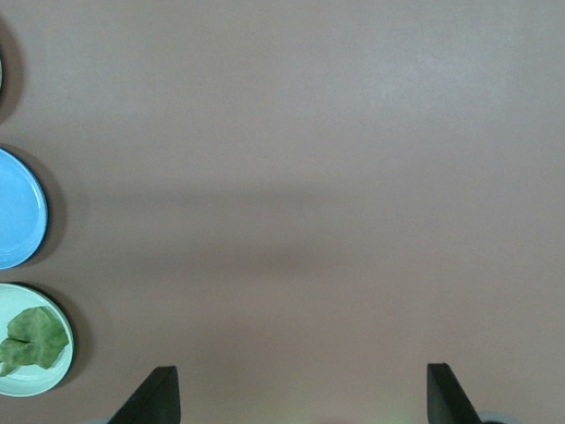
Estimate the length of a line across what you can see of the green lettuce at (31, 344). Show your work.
Real size ≈ 9.4 cm
Opposite edges: (25, 310), (35, 365)
Apparent size = √((35 − 25)² + (365 − 310)²) = 56 px
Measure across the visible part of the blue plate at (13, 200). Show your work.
Real size ≈ 17.2 cm
Opposite edges: (14, 156), (14, 266)
Apparent size = 266 − 156 = 110 px
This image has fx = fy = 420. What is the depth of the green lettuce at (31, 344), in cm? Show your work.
Depth = focal length × real size ÷ apparent size = 420 × 9.4 ÷ 56 = 70.5 cm
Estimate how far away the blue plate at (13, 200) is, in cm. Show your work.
Depth = focal length × real size ÷ apparent size = 420 × 17.2 ÷ 110 = 65.7 cm
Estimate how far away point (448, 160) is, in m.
0.613
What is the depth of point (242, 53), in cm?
59.0
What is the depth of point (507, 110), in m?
0.594
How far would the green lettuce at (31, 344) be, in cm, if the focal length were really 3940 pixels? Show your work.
Depth = focal length × real size ÷ apparent size = 3940 × 9.4 ÷ 56 = 661.4 cm
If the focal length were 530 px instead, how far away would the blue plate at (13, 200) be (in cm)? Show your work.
Depth = focal length × real size ÷ apparent size = 530 × 17.2 ÷ 110 = 82.9 cm
